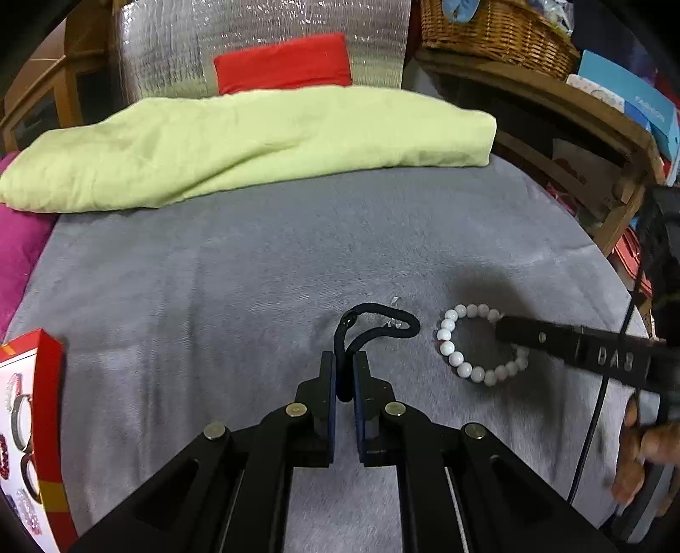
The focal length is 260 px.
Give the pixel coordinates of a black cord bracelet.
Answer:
(374, 321)

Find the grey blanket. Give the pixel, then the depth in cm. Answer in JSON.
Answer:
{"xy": [255, 277], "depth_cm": 20.0}

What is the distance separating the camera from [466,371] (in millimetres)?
149

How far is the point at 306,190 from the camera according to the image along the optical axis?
0.286 m

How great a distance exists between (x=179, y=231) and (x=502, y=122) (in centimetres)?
97.0

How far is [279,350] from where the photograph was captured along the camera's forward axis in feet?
0.529

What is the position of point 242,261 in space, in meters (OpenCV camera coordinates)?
(-0.083, -0.026, 0.210)

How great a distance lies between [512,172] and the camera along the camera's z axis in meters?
0.386

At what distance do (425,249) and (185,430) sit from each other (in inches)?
9.33

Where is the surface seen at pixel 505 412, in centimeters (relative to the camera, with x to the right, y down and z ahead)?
(10.9, 7.9, 13.3)

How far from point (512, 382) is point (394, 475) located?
10.4 centimetres

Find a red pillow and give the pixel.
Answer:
(284,64)

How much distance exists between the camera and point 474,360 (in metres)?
0.158

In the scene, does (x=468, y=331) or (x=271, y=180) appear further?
(x=271, y=180)

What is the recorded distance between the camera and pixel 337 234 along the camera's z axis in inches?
9.25

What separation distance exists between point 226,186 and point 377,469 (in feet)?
1.081

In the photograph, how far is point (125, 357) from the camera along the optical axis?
0.148 m

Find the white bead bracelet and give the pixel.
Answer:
(451, 352)

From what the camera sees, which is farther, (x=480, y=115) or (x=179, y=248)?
(x=480, y=115)

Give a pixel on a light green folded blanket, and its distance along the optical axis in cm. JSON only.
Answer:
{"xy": [238, 144], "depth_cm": 27.3}

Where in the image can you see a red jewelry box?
[26, 425]

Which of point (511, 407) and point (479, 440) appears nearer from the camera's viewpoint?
point (479, 440)

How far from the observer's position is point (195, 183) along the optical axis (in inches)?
10.71
